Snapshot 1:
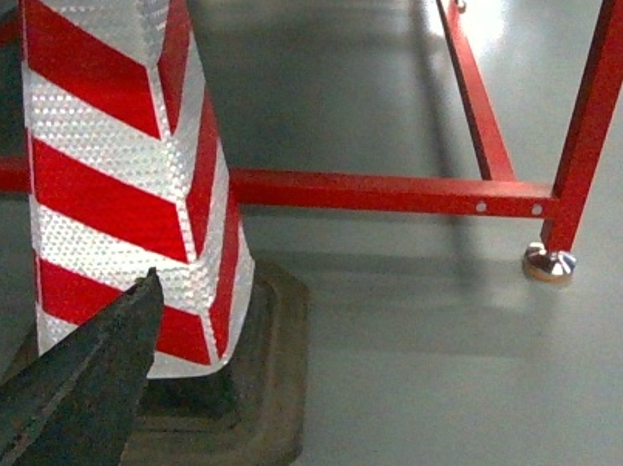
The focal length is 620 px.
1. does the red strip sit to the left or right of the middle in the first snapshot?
left
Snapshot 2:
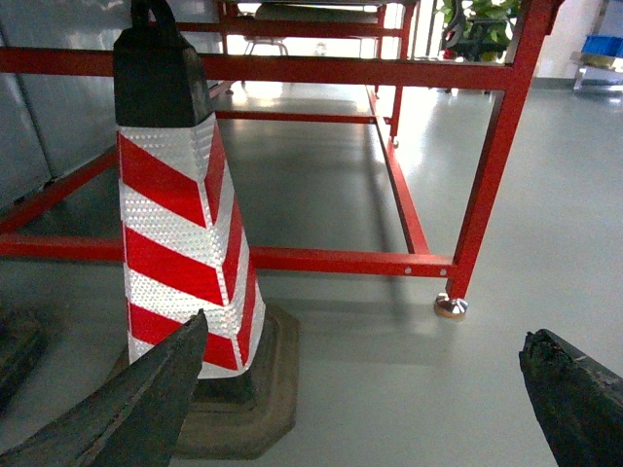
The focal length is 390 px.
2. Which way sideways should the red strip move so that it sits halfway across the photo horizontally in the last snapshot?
right
